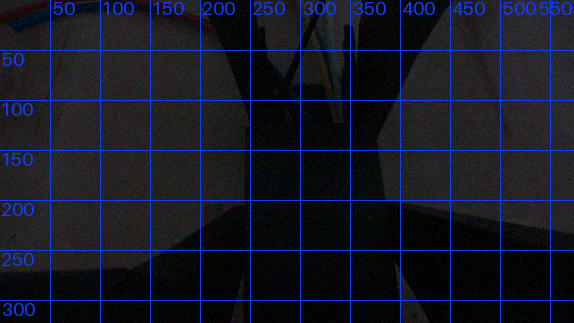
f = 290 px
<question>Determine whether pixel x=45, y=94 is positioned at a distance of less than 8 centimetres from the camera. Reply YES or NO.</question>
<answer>NO</answer>
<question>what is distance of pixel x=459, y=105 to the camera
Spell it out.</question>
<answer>eighteen centimetres</answer>
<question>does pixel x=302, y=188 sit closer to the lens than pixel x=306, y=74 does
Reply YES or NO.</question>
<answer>YES</answer>
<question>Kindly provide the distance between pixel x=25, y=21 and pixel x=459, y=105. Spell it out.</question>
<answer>twenty-nine centimetres</answer>
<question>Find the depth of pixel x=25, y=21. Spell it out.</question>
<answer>twenty centimetres</answer>
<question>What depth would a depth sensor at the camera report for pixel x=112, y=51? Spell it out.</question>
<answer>nineteen centimetres</answer>
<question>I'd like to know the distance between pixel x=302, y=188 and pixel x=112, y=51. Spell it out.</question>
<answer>eighteen centimetres</answer>
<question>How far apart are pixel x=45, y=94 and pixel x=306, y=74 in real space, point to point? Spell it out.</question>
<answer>sixteen centimetres</answer>
